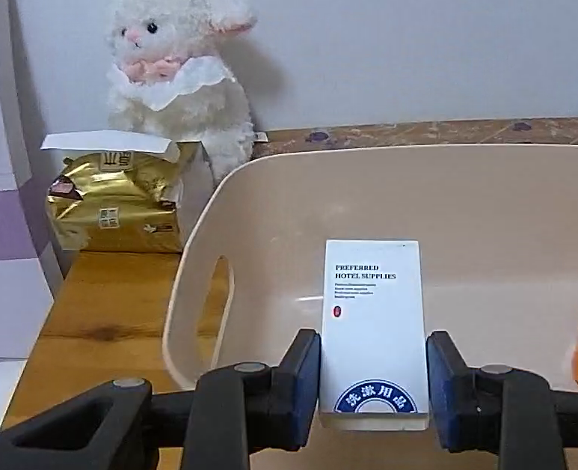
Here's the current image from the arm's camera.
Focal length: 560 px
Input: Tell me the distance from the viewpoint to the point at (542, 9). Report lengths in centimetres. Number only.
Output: 57.2
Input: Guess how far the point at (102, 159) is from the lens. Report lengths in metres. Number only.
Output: 0.492
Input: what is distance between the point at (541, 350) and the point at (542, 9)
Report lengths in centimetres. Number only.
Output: 43.2
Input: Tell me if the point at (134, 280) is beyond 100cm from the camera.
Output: Nope
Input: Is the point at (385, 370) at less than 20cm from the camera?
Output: Yep
